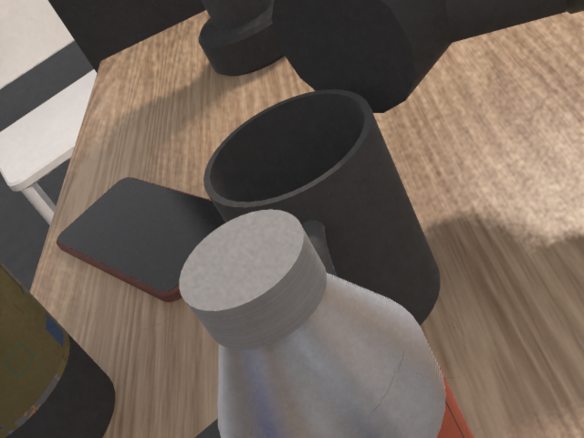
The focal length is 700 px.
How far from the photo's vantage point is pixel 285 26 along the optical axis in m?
0.304

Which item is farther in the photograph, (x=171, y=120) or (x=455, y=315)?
(x=171, y=120)

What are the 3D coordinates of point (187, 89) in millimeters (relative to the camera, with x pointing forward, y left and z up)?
(618, 92, 113)

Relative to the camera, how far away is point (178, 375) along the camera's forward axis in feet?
1.151

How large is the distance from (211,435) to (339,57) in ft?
0.559

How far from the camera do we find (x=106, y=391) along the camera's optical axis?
35.1 centimetres

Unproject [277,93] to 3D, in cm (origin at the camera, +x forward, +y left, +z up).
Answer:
(53.8, 1.1, 9.6)

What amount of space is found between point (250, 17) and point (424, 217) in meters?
0.287

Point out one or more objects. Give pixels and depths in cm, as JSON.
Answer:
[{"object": "phone", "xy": [141, 234], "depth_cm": 45.0}]

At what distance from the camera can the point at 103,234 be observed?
0.471 meters

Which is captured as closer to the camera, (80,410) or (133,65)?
(80,410)

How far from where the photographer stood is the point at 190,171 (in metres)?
0.504

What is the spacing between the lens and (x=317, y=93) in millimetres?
306

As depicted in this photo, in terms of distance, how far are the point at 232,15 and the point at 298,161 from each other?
28.4 cm

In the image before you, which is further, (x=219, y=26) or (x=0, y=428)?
(x=219, y=26)

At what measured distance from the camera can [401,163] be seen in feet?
1.326

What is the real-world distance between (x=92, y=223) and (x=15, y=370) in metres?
0.199

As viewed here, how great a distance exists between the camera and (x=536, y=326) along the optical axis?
284mm
